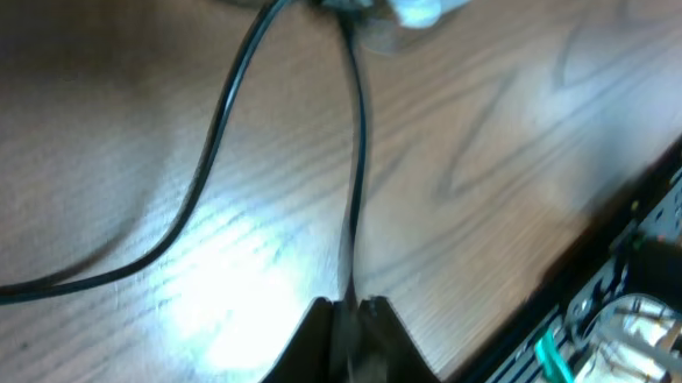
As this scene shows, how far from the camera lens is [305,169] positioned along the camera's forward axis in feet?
0.69

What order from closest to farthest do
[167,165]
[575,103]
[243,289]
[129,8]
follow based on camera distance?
[129,8] → [167,165] → [243,289] → [575,103]

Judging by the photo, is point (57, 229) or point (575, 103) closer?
point (57, 229)

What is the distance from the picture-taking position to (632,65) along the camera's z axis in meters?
0.34

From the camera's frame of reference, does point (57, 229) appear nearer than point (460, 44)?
Yes

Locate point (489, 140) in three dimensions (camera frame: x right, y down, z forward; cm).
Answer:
(10.9, -3.8, 27.3)

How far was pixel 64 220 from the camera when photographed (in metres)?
0.16

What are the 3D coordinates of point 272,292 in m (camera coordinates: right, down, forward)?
(-0.039, 0.058, 0.218)

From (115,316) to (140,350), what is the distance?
2.3cm

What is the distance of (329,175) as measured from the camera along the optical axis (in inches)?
8.57

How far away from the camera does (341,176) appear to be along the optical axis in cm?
22.1

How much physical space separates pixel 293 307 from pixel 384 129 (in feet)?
0.39

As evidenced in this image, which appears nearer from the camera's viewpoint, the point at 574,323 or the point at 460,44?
the point at 460,44

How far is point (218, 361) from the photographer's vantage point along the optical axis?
21.1cm

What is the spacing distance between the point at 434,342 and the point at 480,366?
6.2 centimetres

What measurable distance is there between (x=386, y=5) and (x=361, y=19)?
0.02 m

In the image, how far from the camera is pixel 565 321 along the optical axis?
1.127 feet

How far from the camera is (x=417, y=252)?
0.26 m

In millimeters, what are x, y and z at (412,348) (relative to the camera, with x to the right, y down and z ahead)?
(13, 28, 67)

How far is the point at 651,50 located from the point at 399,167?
311 mm

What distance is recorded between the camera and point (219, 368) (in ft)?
0.70

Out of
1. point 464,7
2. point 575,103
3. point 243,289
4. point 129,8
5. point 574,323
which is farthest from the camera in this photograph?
point 574,323

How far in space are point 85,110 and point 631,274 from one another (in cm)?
44.0
